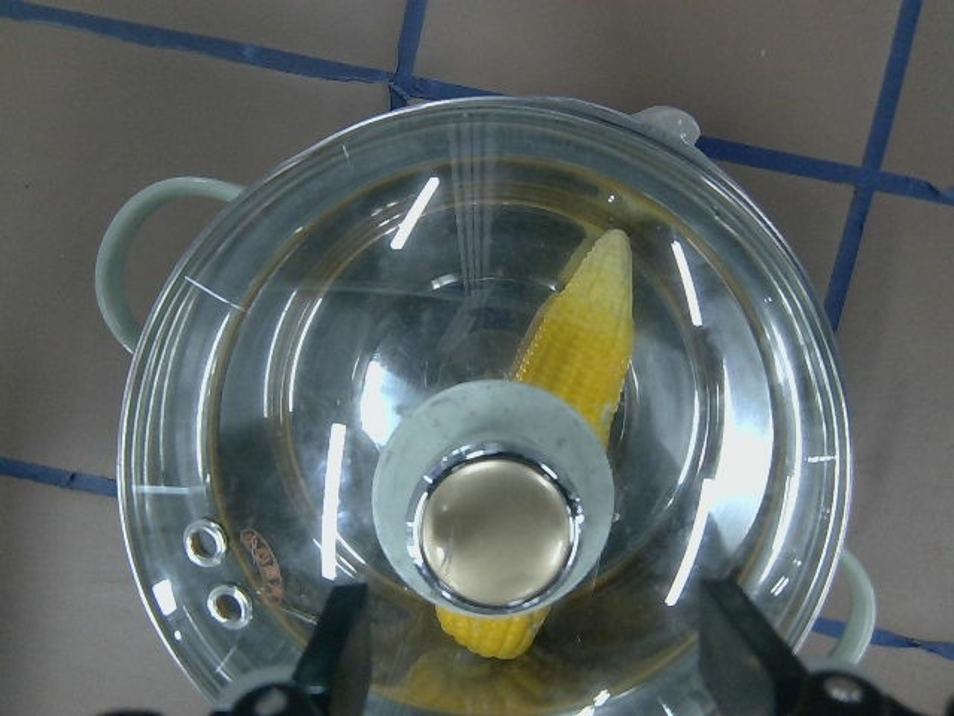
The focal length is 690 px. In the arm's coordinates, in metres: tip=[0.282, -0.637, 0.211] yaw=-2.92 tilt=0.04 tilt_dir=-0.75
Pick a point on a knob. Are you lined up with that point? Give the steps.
Knob: at (498, 528)
Where the gripper would land: (530, 589)
Gap right in the picture ≈ -0.008 m
Gap up in the picture ≈ 0.016 m
Picture right, in the arm's axes = (cos(yaw), sin(yaw)) = (cos(-2.92), sin(-2.92)) = (-0.976, -0.220)
Picture up, in the arm's axes = (-sin(yaw), cos(yaw)) = (0.220, -0.976)
Move = gap right × picture right + gap up × picture up = -0.008 × (-0.976, -0.220) + 0.016 × (0.220, -0.976) = (0.011, -0.014) m
Target = tip + move = (0.282, -0.637) + (0.011, -0.014) = (0.293, -0.651) m
Length of the move = √(0.011² + (-0.014)²) = 0.018 m
Lined up (within 0.02 m)? 0.018 < 0.02, so yes
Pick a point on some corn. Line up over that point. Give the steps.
Corn: at (588, 337)
Where the gripper would land: (530, 589)
Gap right in the picture ≈ 0.028 m
Gap up in the picture ≈ 0.059 m
Picture right, in the arm's axes = (cos(yaw), sin(yaw)) = (cos(-2.92), sin(-2.92)) = (-0.976, -0.220)
Picture up, in the arm's axes = (-sin(yaw), cos(yaw)) = (0.220, -0.976)
Move = gap right × picture right + gap up × picture up = 0.028 × (-0.976, -0.220) + 0.059 × (0.220, -0.976) = (-0.014, -0.064) m
Target = tip + move = (0.282, -0.637) + (-0.014, -0.064) = (0.268, -0.701) m
Length of the move = √((-0.014)² + (-0.064)²) = 0.066 m
Lined up before the move (within 0.02 m)? 0.066 ≥ 0.02, so no
